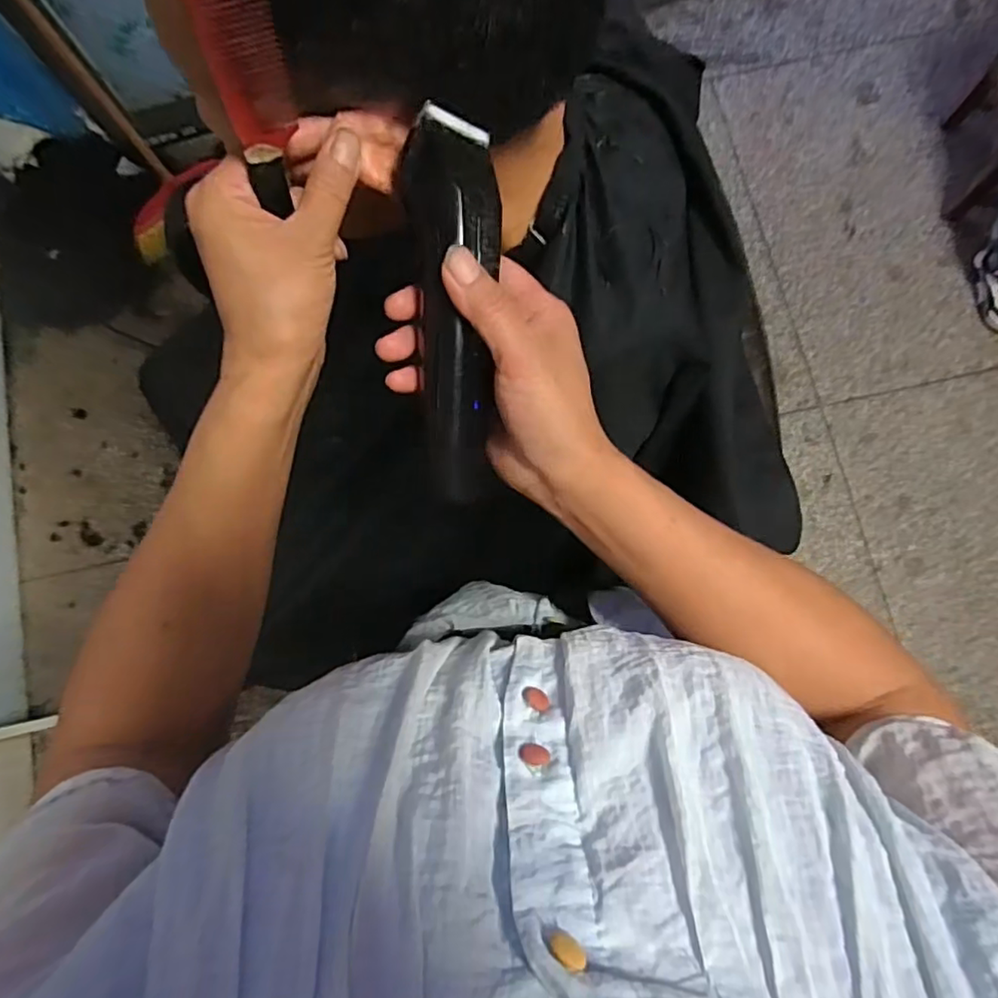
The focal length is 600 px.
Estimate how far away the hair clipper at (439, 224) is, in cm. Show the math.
Endpoints: (436, 105), (482, 498)
Real size: about 18.6 cm
Size in the image = sqrt((482 - 436)^2 + (498 - 105)^2) = 396 px
Depth = focal length * real size / size in the image = 600 * 18.6 / 396 = 28.2 cm
